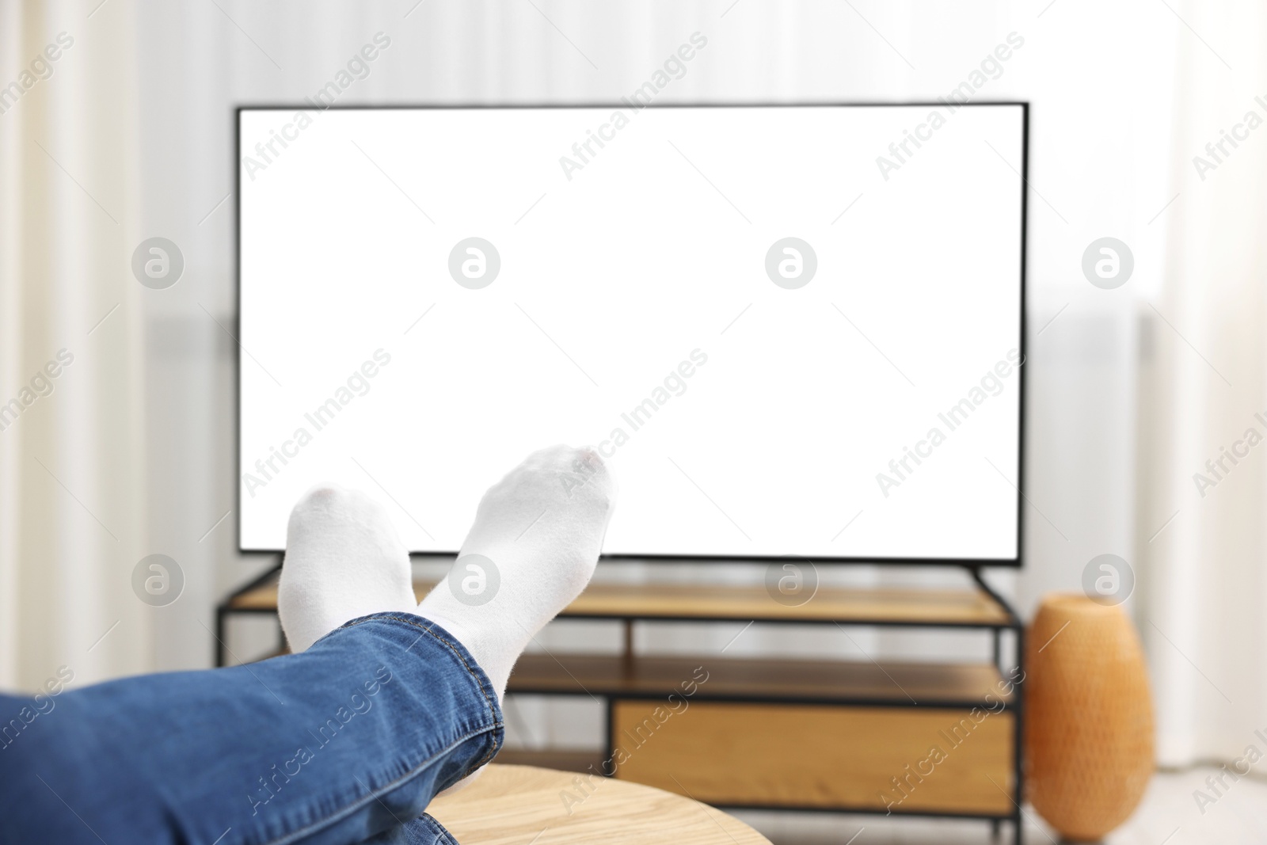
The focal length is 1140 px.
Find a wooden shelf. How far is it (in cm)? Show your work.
Location: (747, 602)
Edges: (228, 602), (1007, 614)
Size in the image = √((1007 - 228)² + (614 - 602)²) = 779 px
Physical size ≈ 104.8 cm
Distance = focal length · physical size / size in the image = 1140 · 104.8 / 779 = 153.4 cm
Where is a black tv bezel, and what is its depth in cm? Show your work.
Location: (620, 557)
Edges: (233, 246), (1025, 360)
Size in the image = √((1025 - 233)² + (360 - 246)²) = 800 px
Physical size ≈ 109.2 cm
Distance = focal length · physical size / size in the image = 1140 · 109.2 / 800 = 155.6 cm
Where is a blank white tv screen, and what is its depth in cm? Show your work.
Location: (644, 319)
Edges: (245, 294), (1017, 344)
Size in the image = √((1017 - 245)² + (344 - 294)²) = 774 px
Physical size ≈ 106.7 cm
Distance = focal length · physical size / size in the image = 1140 · 106.7 / 774 = 157.2 cm
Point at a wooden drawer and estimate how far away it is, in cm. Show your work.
Location: (821, 756)
Edges: (612, 745), (1011, 764)
Size in the image = √((1011 - 612)² + (764 - 745)²) = 399 px
Physical size ≈ 51.2 cm
Distance = focal length · physical size / size in the image = 1140 · 51.2 / 399 = 146.3 cm
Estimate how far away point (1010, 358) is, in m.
1.54
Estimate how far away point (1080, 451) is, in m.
1.74
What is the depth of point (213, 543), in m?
1.80
